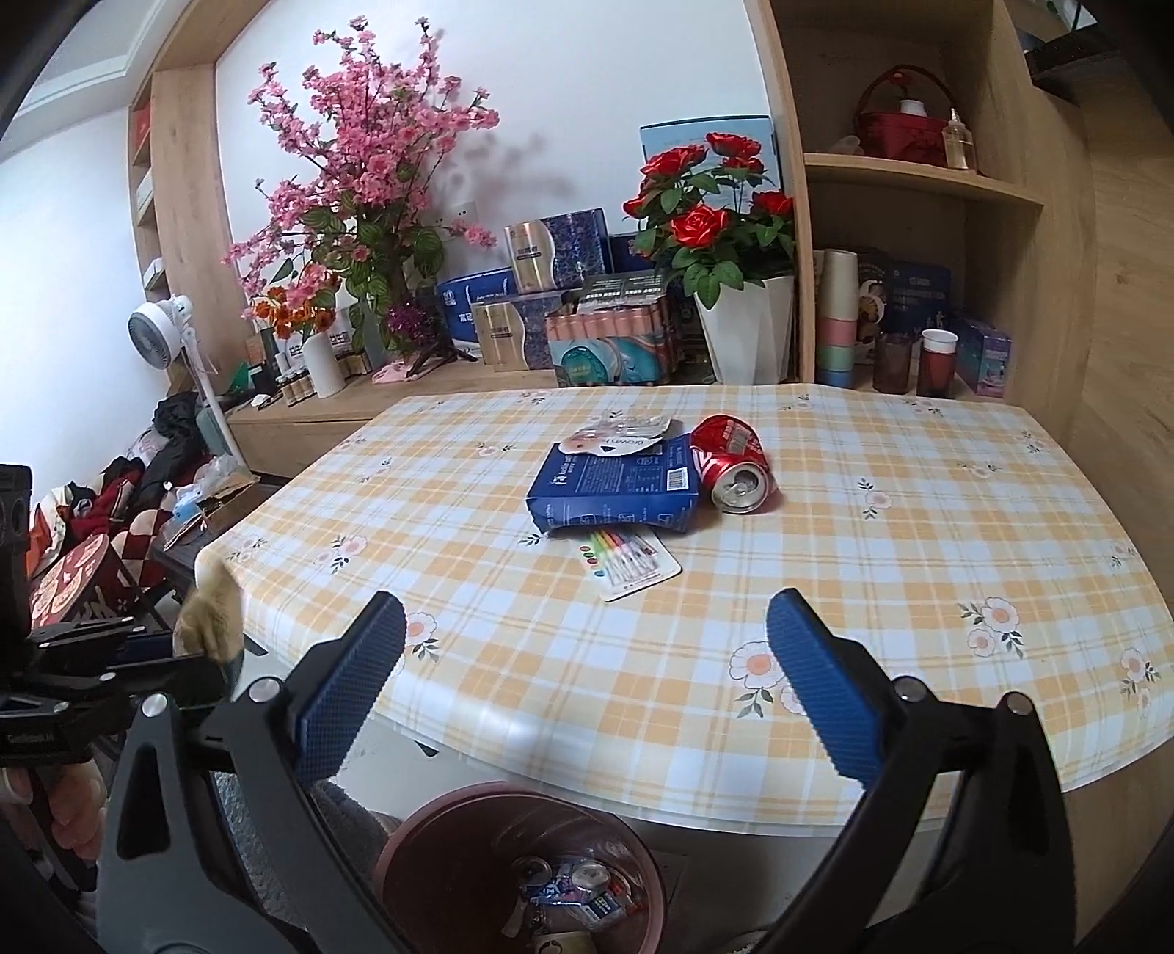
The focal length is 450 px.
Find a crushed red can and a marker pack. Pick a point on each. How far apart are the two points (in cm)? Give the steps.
Crushed red can: pixel (734, 461), depth ≈ 37.6 cm
Marker pack: pixel (632, 562), depth ≈ 37.0 cm
Difference in the image plane ≈ 12.3 cm
Depth difference = 37.6 − 37.0 = 0.6 cm
Straight-line distance = √(difference in the image plane² + depth difference²) = √(12.3² + 0.6²) = 12.3 cm
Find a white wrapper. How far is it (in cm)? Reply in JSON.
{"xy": [618, 439], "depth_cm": 47.9}
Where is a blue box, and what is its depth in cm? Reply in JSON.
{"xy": [618, 486], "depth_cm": 40.3}
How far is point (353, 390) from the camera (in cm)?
119.8
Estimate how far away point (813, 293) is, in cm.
54.6
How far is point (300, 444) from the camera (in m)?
1.19
